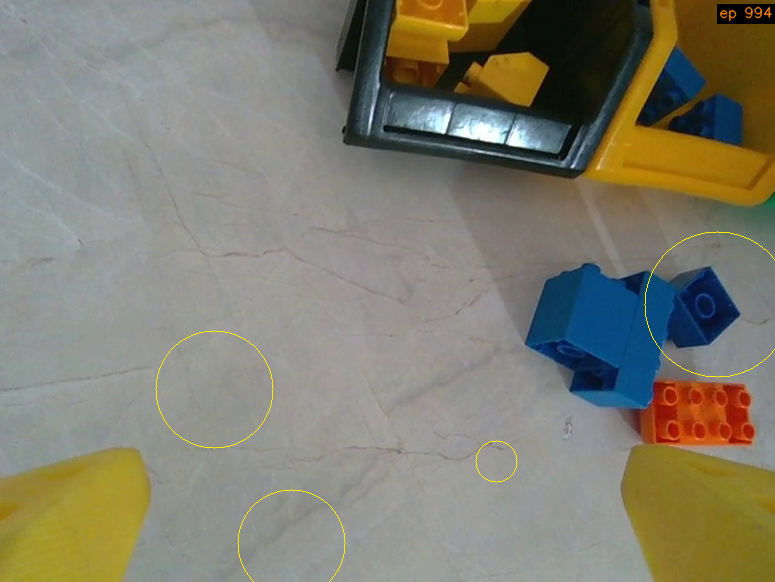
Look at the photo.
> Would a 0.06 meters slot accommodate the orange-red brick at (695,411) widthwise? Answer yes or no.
Yes.
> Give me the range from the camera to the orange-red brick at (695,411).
0.237 meters.
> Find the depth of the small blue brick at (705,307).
0.253 meters.
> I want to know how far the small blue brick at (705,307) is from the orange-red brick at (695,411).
0.057 meters.
